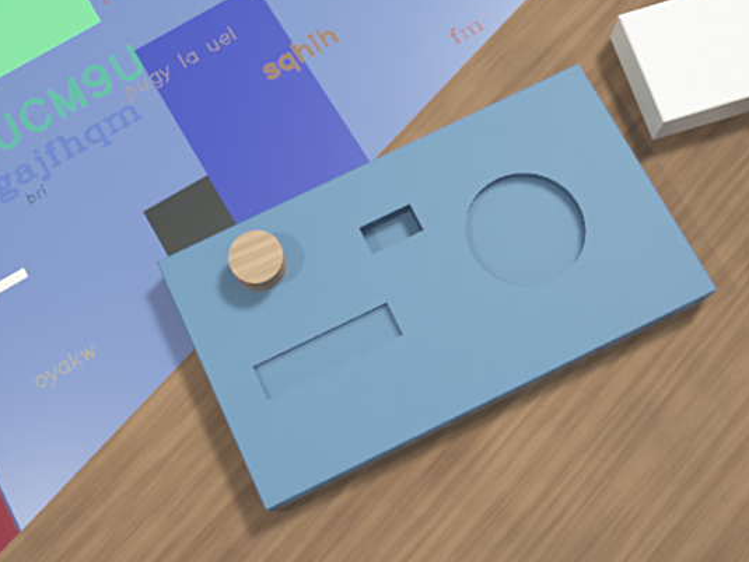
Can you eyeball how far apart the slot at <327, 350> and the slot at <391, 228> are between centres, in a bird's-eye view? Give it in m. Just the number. 0.06
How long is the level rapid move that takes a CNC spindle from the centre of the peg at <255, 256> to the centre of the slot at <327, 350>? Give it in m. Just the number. 0.05
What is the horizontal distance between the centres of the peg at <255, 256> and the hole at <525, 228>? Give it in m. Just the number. 0.11
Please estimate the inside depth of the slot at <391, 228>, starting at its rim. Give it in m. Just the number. 0.01
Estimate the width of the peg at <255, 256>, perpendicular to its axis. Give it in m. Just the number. 0.02
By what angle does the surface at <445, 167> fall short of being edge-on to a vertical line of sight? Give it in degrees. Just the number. 90
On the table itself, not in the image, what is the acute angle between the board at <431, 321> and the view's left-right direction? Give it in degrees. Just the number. 26
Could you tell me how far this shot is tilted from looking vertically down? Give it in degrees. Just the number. 15
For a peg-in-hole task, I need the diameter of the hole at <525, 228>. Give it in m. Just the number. 0.05
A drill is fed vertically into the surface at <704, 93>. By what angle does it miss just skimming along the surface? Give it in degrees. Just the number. 90
